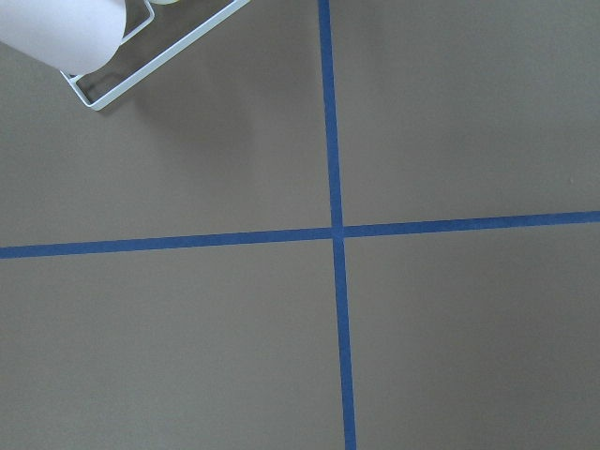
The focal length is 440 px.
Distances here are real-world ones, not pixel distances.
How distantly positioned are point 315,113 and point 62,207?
236 millimetres

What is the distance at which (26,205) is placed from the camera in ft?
1.252

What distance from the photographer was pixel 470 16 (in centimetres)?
37.8

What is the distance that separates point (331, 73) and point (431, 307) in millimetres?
222

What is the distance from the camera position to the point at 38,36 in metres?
0.257

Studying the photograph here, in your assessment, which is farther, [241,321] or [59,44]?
[241,321]

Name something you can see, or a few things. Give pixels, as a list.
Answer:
- white wire rack [104,89]

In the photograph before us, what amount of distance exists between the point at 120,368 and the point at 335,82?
1.026 feet

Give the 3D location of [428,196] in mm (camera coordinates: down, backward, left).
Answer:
(-27, -379, -112)

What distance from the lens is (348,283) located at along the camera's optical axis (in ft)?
1.249

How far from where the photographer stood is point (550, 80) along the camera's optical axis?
37.8 centimetres

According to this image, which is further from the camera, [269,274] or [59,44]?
[269,274]

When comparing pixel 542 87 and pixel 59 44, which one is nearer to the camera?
pixel 59 44

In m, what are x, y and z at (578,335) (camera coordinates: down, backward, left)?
(0.094, -0.380, -0.244)

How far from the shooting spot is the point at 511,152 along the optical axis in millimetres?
379

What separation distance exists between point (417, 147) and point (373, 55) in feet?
0.290

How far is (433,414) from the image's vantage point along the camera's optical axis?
1.252ft

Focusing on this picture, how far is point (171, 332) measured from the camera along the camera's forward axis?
1.254 ft
